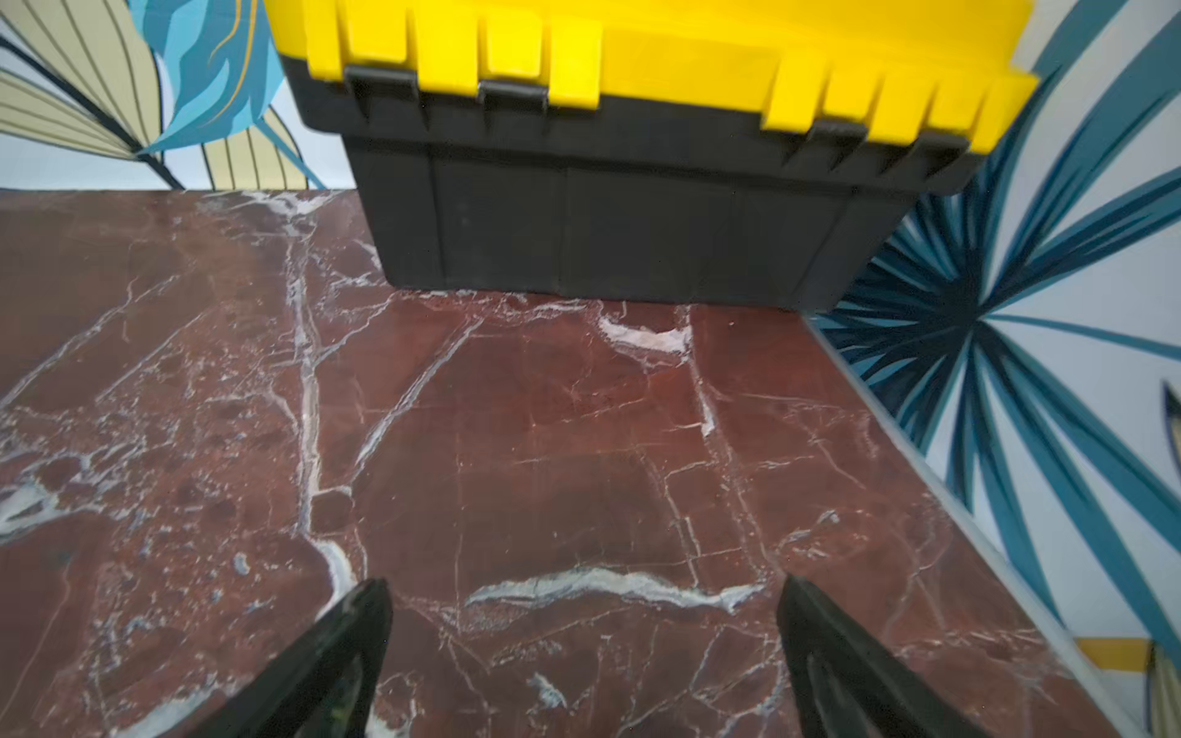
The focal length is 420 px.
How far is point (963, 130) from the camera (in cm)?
20.2
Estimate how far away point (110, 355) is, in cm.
22.8
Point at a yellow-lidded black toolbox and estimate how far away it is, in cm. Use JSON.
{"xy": [638, 210], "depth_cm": 24.3}
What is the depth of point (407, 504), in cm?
19.6
